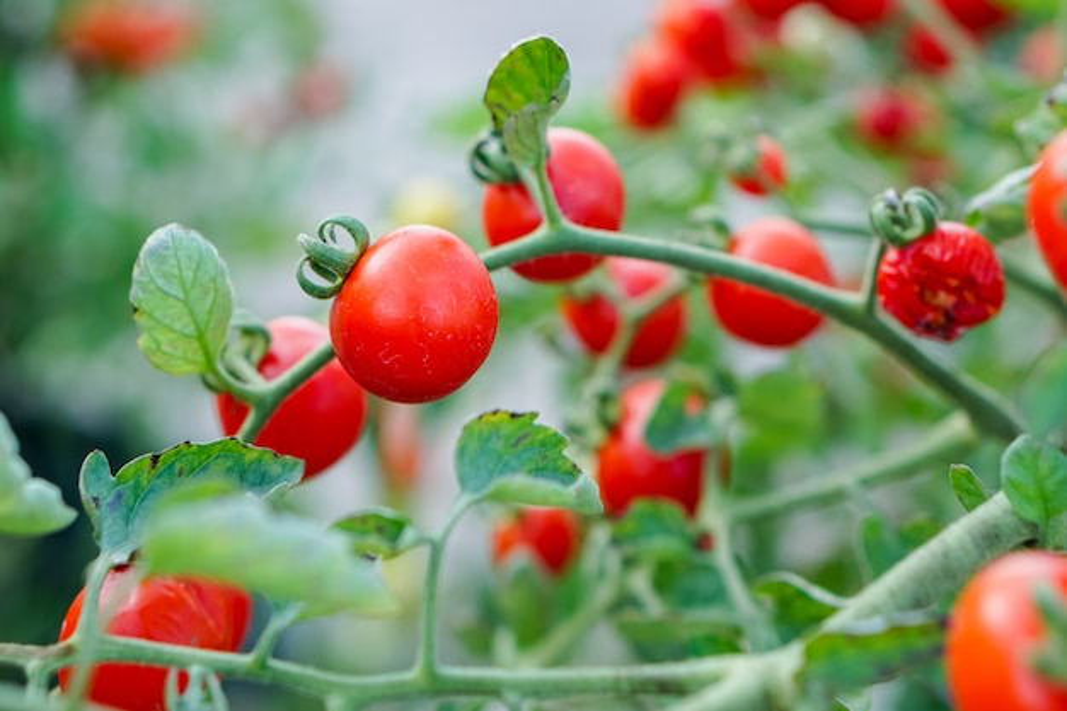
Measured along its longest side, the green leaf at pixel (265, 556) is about 3.1 cm.
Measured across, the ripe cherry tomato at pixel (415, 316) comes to 2.4 cm.
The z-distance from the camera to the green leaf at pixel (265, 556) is 24.6 cm.
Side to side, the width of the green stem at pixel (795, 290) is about 0.4 cm.
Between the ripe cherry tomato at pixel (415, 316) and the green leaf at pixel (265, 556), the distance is 6.8 cm.
